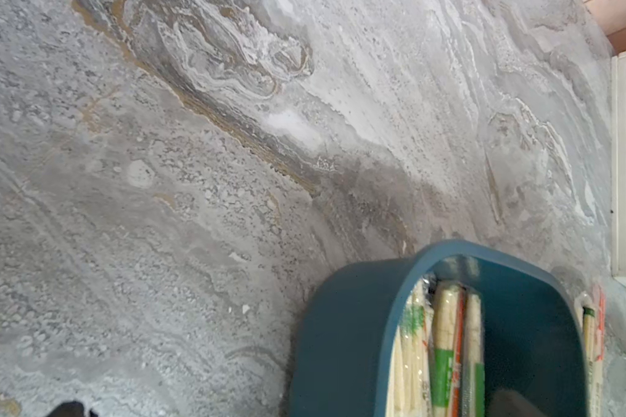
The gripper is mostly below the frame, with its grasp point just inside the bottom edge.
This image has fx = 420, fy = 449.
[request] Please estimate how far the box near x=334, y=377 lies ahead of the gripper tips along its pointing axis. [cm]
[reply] 4.4
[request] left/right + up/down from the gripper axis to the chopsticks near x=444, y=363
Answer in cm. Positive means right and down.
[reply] +8.1, +8.9
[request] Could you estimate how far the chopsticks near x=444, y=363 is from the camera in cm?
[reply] 21.5
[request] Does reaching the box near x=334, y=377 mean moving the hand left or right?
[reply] right
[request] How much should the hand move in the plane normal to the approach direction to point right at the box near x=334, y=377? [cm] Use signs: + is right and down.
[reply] +1.7, +4.3
